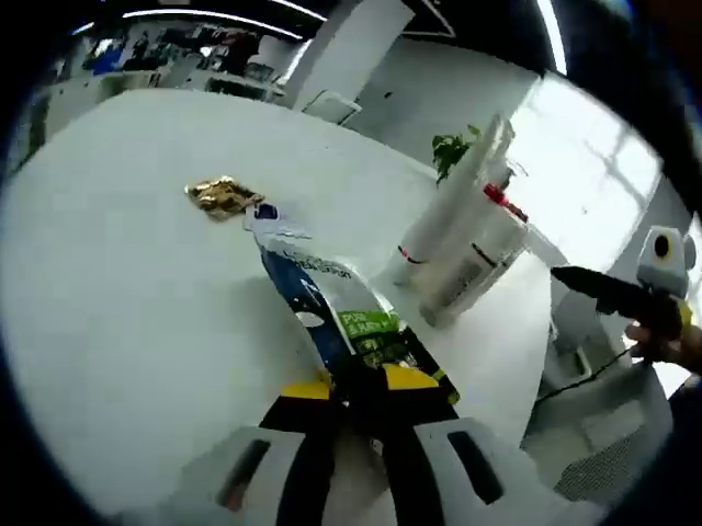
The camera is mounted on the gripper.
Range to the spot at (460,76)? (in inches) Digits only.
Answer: 78.7
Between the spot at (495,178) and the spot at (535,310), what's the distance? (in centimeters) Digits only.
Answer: 40.1
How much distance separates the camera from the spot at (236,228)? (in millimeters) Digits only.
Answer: 182
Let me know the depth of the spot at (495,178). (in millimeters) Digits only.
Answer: 187
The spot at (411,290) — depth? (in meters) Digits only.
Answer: 0.232
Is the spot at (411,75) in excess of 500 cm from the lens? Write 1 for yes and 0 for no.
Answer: 0
